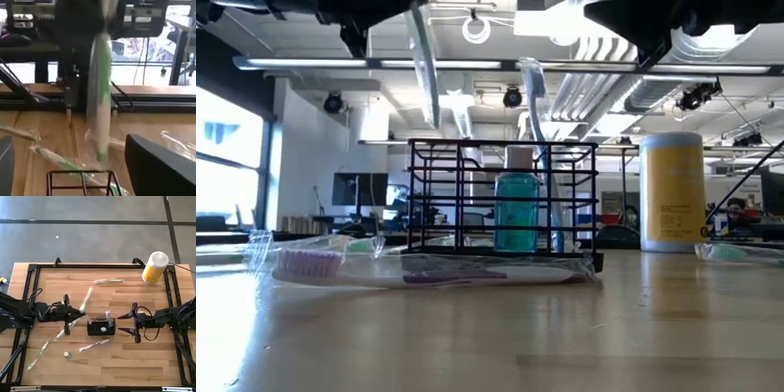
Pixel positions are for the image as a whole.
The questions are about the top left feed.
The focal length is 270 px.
Q1. Are the camera and the spot at pixel column 167, row 165 separated by more than 5.2 centimeters? Reply YES or NO.
A1. YES

Q2. What depth would a depth sensor at the camera report for the spot at pixel column 189, row 35? Answer in cm. Round it.
A2. ~248 centimeters

Q3. From the spot at pixel column 136, row 182, how far is the spot at pixel column 23, row 90? Answer in cm. Round it.
A3. ~56 centimeters

Q4. Depth to the spot at pixel column 77, row 93, please. Answer in cm. Round it.
A4. ~68 centimeters

